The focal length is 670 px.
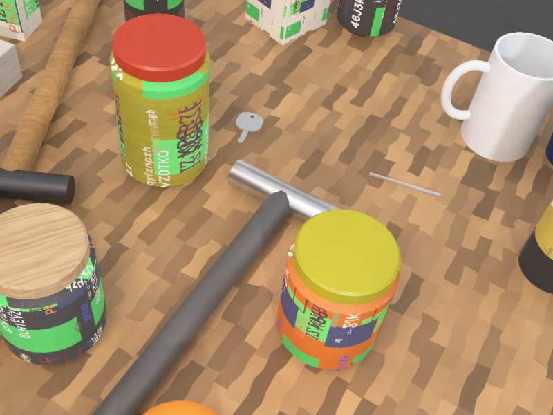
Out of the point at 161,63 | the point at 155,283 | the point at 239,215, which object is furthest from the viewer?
the point at 239,215

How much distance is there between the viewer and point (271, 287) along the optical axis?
579 mm

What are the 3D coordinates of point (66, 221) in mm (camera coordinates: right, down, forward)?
(-147, 10, 471)

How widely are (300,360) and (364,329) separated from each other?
6.9cm

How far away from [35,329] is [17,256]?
0.181ft

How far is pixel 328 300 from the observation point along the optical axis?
0.462m

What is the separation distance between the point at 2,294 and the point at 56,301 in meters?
0.034

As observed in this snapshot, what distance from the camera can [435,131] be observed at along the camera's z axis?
72.7cm

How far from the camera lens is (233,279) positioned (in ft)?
1.829

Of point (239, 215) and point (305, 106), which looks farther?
point (305, 106)

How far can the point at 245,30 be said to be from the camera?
2.665ft

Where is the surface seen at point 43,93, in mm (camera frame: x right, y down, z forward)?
(-233, -114, 671)

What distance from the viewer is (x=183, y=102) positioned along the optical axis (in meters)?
0.562

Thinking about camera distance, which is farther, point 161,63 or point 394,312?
point 394,312

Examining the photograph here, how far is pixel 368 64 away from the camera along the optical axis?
791 mm

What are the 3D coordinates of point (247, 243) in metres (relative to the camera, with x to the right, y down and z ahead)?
(-0.025, 0.031, 0.575)

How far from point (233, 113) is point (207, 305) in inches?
9.96

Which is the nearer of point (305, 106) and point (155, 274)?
point (155, 274)

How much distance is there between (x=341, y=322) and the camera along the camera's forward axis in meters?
0.473

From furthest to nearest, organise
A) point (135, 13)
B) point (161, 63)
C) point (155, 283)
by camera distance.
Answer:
point (135, 13), point (155, 283), point (161, 63)

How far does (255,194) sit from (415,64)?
0.298 meters

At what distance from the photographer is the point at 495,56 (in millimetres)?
643

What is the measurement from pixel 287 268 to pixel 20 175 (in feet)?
0.892
